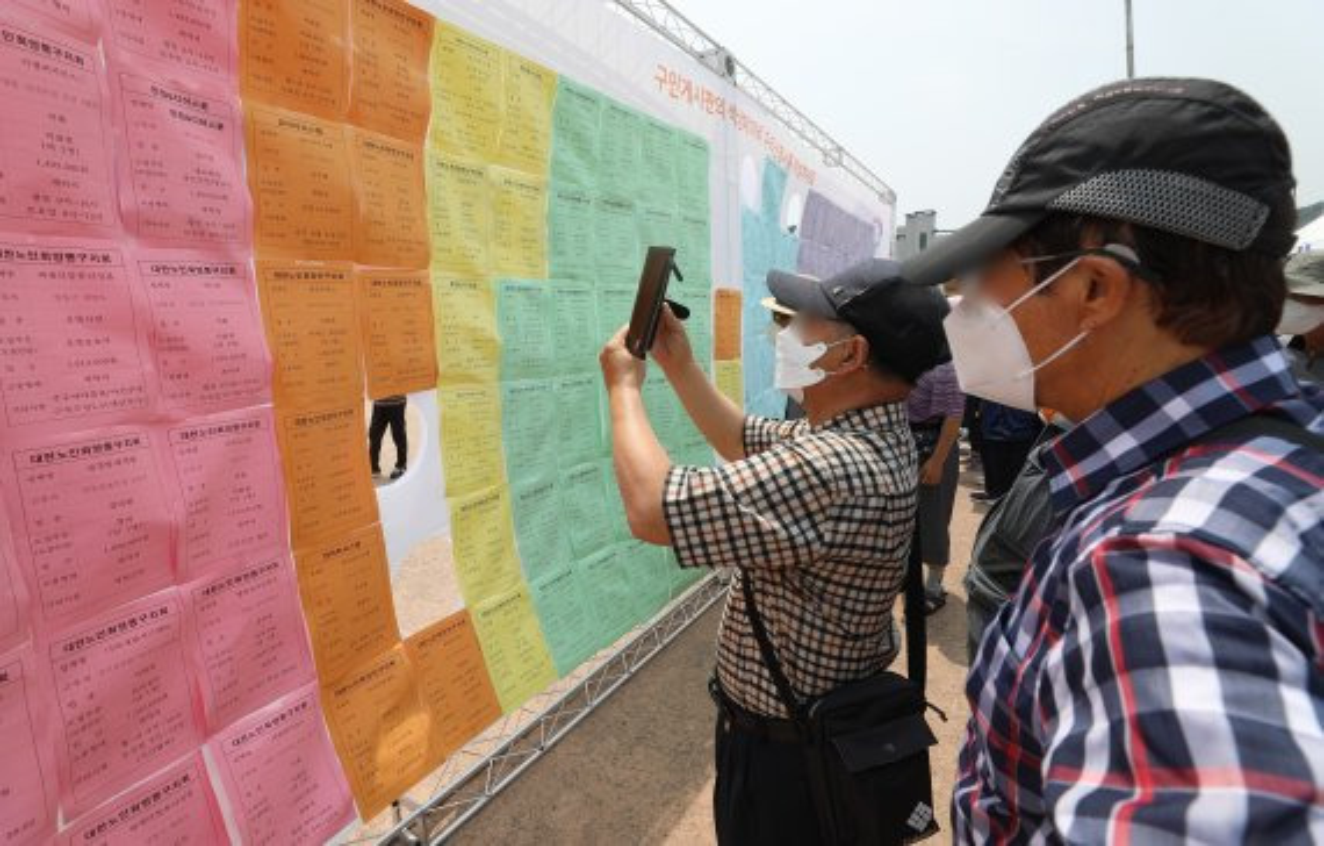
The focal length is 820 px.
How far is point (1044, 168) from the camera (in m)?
0.767
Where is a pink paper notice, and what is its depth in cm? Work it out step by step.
Pixel: (121, 698)
Endpoints: (82, 812), (152, 596)
Apparent size = √((152 - 82)² + (812 - 596)²) = 227 px
True size ≈ 29.8 cm
Depth = focal length · true size / apparent size = 820 · 29.8 / 227 = 107.6 cm
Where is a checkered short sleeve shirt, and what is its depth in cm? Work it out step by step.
Pixel: (804, 547)
Endpoints: (774, 714), (828, 421)
Apparent size = √((828 - 774)² + (714 - 421)²) = 298 px
True size ≈ 43.0 cm
Depth = focal length · true size / apparent size = 820 · 43.0 / 298 = 118.3 cm
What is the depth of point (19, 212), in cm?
94.6
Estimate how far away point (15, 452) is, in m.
0.968
